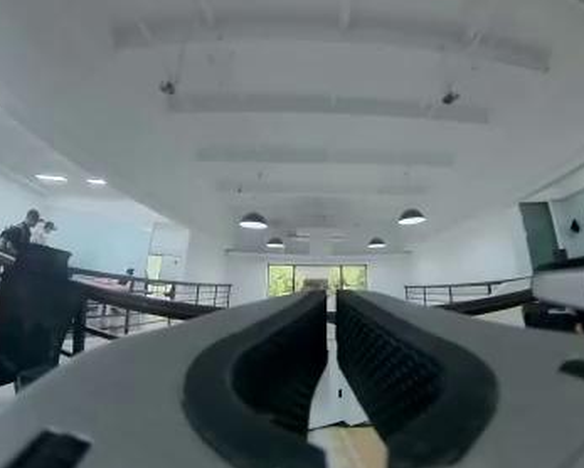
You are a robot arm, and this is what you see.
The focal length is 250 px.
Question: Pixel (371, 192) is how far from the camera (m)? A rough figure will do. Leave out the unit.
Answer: 6.1

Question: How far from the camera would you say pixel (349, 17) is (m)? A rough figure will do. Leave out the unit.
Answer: 2.0

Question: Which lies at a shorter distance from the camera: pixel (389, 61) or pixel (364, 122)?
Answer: pixel (389, 61)

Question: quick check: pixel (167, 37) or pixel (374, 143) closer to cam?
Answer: pixel (167, 37)

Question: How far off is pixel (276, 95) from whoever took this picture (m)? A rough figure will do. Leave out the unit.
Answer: 3.5

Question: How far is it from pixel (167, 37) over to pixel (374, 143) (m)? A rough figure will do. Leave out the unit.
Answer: 3.9

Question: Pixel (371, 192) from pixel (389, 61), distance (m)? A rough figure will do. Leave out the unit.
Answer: 3.9

